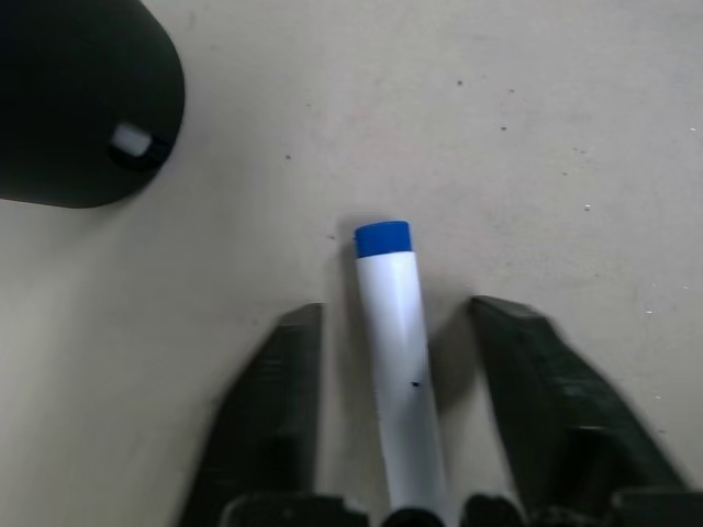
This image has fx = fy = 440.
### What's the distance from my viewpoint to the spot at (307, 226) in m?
0.114

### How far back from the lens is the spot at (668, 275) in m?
0.105

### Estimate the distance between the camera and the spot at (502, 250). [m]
0.110

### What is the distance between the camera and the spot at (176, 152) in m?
0.119

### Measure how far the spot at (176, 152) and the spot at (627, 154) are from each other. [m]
0.119

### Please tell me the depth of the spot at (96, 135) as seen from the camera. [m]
0.096

